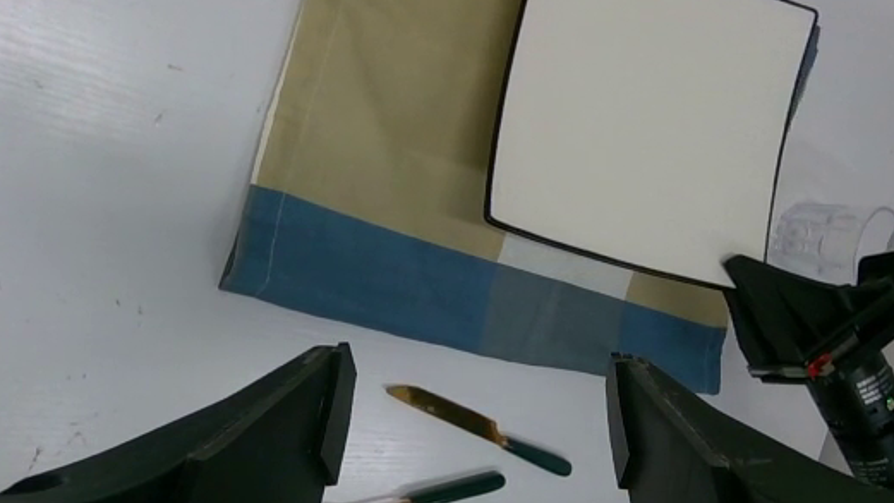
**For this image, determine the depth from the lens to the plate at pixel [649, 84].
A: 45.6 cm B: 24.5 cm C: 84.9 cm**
A

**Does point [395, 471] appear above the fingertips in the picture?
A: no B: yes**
A

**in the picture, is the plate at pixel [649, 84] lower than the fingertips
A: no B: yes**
A

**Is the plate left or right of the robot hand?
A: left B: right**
B

